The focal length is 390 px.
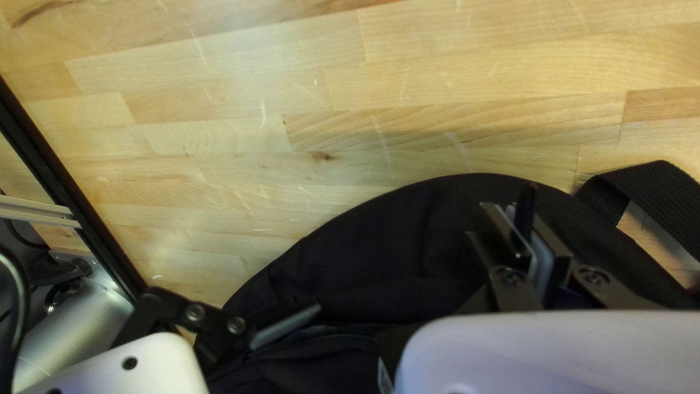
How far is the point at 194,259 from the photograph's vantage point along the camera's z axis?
16.16 inches

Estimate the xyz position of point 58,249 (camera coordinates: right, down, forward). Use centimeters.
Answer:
(-37.9, 5.2, 50.6)

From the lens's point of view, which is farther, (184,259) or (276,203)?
(184,259)

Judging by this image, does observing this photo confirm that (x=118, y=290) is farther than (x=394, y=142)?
Yes

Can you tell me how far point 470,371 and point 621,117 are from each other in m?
0.185

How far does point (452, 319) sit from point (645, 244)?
0.699 feet

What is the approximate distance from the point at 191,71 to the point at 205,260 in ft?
0.676

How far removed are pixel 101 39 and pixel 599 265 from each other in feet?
1.159

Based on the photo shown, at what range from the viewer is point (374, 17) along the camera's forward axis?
0.675 feet

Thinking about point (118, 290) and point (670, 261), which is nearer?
point (670, 261)

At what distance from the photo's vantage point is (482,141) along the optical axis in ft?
0.739

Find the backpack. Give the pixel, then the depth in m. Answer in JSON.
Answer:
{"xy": [408, 247], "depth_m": 0.235}

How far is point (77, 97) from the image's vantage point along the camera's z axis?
1.059ft

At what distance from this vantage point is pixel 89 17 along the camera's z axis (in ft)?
0.886

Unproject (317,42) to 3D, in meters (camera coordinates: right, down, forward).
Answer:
(-0.017, -0.098, 0.225)

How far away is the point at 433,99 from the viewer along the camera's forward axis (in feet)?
0.726

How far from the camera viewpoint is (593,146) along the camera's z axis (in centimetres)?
20.6

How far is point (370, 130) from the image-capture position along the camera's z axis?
24.7 cm
